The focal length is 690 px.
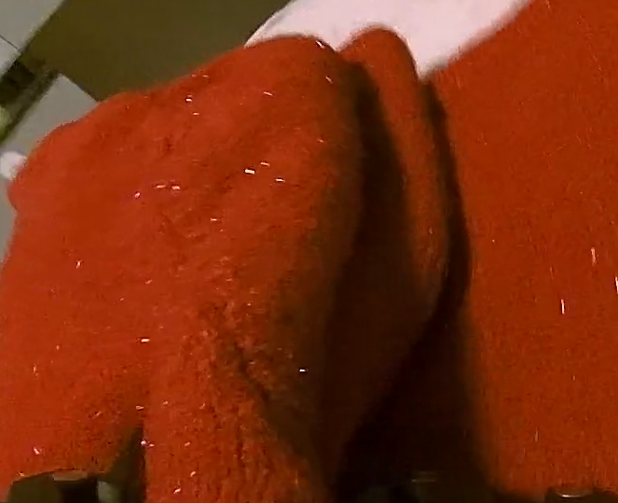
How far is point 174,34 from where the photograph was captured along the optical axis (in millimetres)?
1734

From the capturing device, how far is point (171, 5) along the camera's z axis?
5.597 feet

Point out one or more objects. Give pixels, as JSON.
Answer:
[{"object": "sweater", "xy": [606, 230]}]

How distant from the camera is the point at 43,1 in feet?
4.04

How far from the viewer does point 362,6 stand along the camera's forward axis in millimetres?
425

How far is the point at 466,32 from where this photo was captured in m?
0.31

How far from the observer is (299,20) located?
1.567 ft

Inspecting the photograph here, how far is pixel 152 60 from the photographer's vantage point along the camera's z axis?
171.6 centimetres
